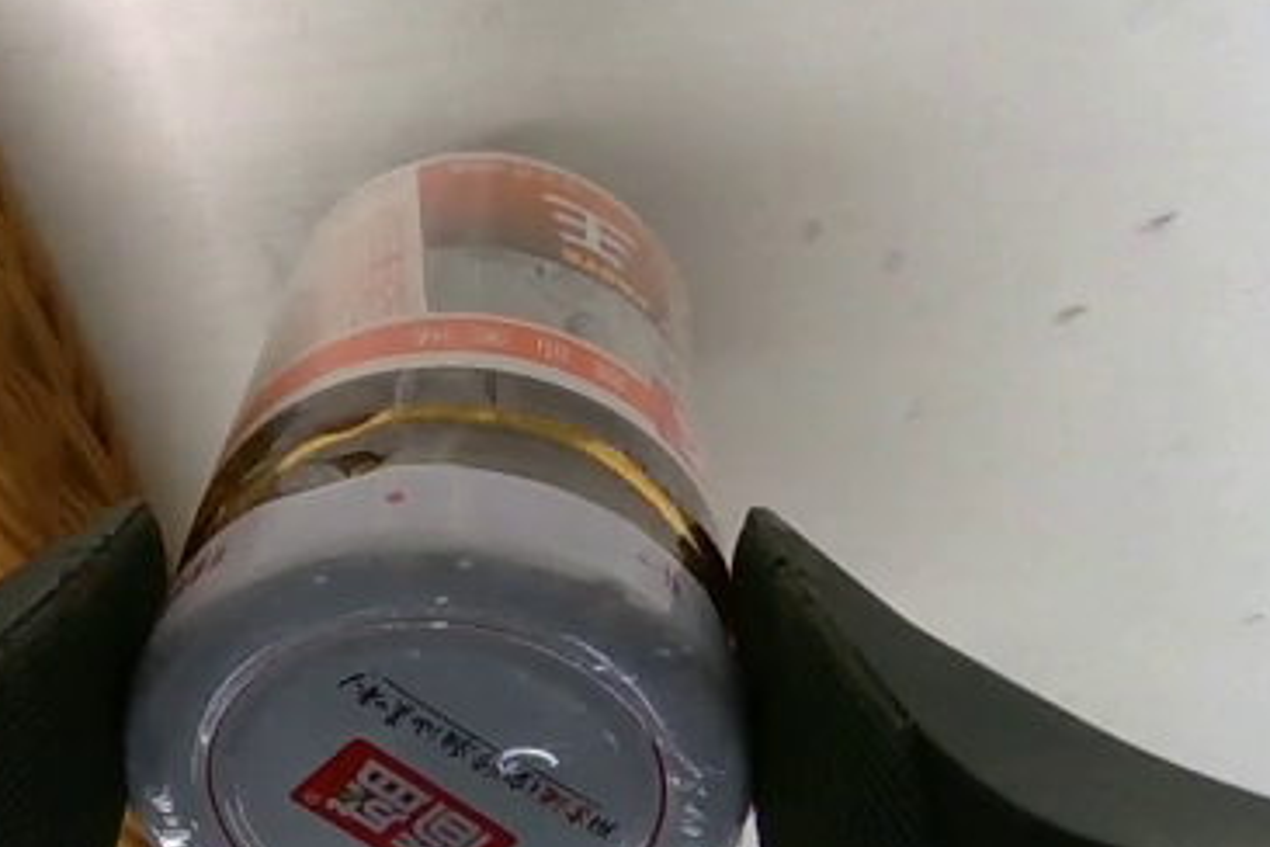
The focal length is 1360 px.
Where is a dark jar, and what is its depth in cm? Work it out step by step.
Location: (463, 446)
Edge pixels: (171, 600), (713, 544)
Span in the image = √((713 - 171)² + (600 - 544)²) = 545 px
Real span ≈ 5.3 cm
Distance from the camera = focal length × real span / span in the image = 1360 × 5.3 / 545 = 13.2 cm
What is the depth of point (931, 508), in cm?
26.8
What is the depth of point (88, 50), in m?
0.226
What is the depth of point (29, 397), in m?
0.223
